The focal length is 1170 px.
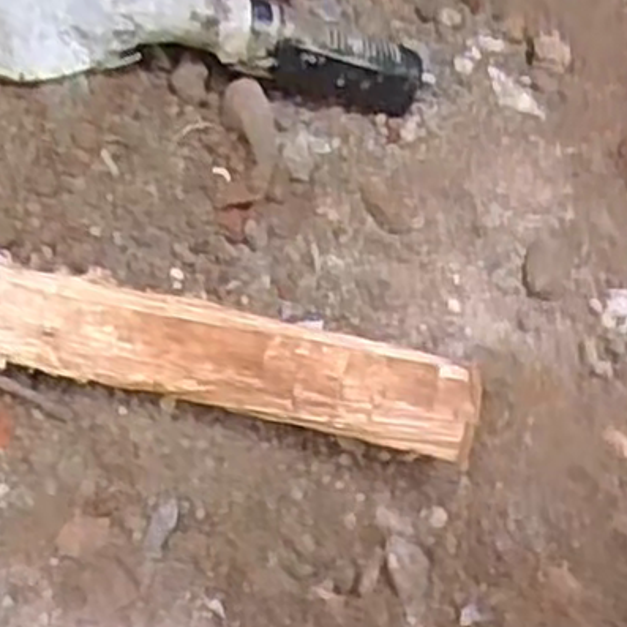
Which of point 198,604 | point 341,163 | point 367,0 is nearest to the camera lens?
point 198,604

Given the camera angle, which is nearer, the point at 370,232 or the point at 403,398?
the point at 403,398

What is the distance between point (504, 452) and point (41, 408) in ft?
0.63

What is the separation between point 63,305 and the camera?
42.8 centimetres

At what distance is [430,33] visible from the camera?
1.896ft

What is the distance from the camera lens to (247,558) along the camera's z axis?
439 mm

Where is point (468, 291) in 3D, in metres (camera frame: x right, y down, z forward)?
(0.069, -0.010, 0.520)

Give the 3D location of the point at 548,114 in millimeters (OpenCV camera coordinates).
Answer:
(116, -98, 579)

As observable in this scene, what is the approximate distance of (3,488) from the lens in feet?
1.42

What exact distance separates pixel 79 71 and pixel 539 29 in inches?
9.40

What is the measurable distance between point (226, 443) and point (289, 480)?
0.03 m

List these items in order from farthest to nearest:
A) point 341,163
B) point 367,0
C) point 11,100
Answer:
point 367,0 > point 341,163 > point 11,100

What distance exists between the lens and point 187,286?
0.48m

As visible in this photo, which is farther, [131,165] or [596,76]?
[596,76]

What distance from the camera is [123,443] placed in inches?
17.55

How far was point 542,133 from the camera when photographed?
22.50 inches

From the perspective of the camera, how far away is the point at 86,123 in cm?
48.8

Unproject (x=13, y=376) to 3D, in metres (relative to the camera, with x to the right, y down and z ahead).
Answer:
(-0.113, 0.024, 0.439)

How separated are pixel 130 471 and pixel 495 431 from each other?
0.515ft

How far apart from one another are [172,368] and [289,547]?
86 millimetres

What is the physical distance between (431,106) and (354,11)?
6.4 cm

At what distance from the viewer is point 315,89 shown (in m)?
0.53

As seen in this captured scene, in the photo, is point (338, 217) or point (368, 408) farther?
point (338, 217)
